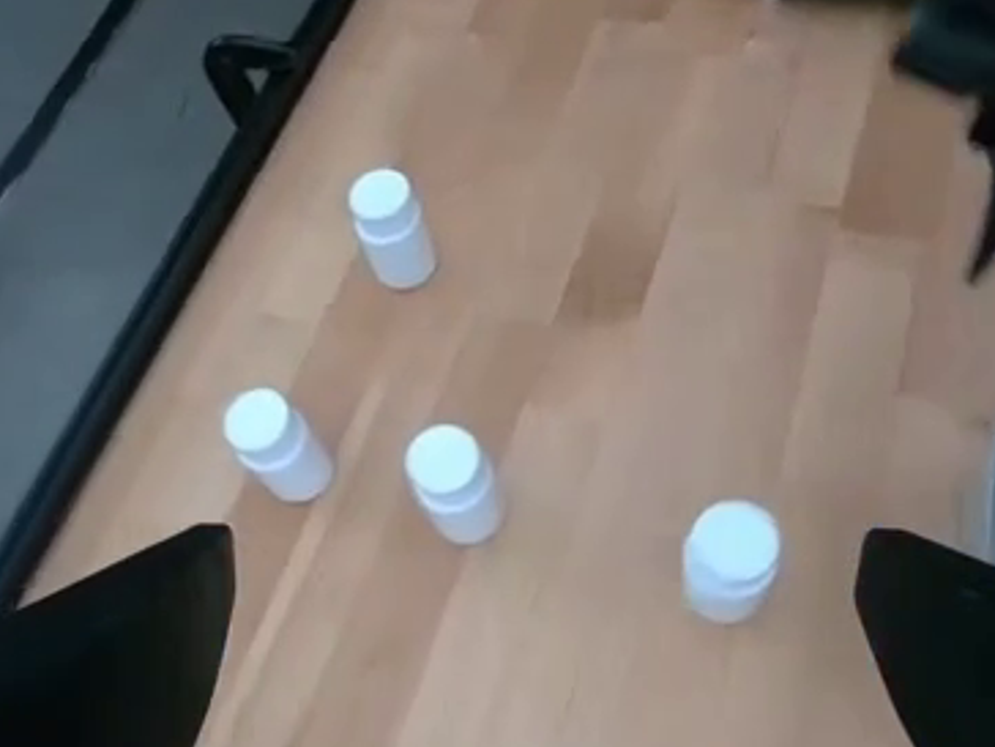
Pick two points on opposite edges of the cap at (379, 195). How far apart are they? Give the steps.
Actual size: about 4.0 cm
Opposite edges: (371, 171), (393, 236)
Size in the image = sqrt((393 - 371)^2 + (236 - 171)^2) = 69 px
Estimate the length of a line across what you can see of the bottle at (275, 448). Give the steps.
Actual size: about 3.8 cm
Opposite edges: (253, 471), (305, 419)
Size in the image = sqrt((305 - 253)^2 + (471 - 419)^2) = 74 px
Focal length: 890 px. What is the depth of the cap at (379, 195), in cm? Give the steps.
Depth = focal length * actual size / size in the image = 890 * 4.0 / 69 = 51.6 cm
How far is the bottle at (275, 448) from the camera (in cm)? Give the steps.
Depth = focal length * actual size / size in the image = 890 * 3.8 / 74 = 45.7 cm
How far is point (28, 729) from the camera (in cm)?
6.7
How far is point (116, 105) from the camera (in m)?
2.103
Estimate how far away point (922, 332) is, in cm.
48.0
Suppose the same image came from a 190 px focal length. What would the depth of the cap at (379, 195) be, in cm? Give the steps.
Depth = focal length * actual size / size in the image = 190 * 4.0 / 69 = 11.0 cm
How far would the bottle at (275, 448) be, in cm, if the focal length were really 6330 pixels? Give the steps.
Depth = focal length * actual size / size in the image = 6330 * 3.8 / 74 = 325.1 cm
